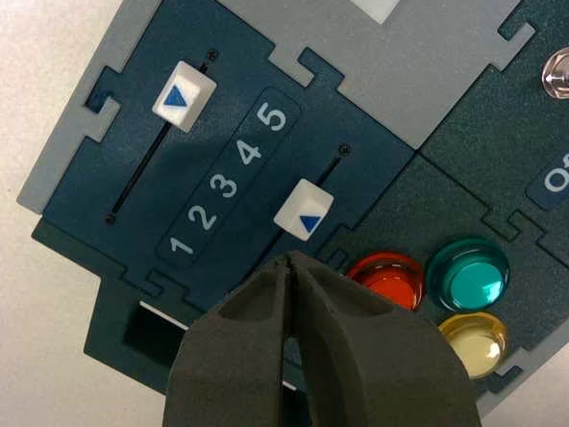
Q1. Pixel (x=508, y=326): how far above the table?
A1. Relative to the table, the height of pixel (x=508, y=326) is 0.088 m.

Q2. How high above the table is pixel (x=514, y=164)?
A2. Relative to the table, the height of pixel (x=514, y=164) is 0.088 m.

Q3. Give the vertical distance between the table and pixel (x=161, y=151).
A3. Relative to the table, the height of pixel (x=161, y=151) is 0.088 m.

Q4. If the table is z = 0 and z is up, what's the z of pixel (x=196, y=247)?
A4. Pixel (x=196, y=247) is 0.088 m above the table.

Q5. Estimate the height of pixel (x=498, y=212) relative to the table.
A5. Measured up from the table, pixel (x=498, y=212) is at 0.088 m.

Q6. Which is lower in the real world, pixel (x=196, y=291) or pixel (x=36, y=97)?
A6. Of pixel (x=196, y=291) and pixel (x=36, y=97), pixel (x=36, y=97) is lower.

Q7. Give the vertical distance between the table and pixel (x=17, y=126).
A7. Pixel (x=17, y=126) is 0.000 m above the table.

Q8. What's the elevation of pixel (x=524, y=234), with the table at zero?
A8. Pixel (x=524, y=234) is 0.088 m above the table.

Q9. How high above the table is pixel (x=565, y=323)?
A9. Pixel (x=565, y=323) is 0.088 m above the table.

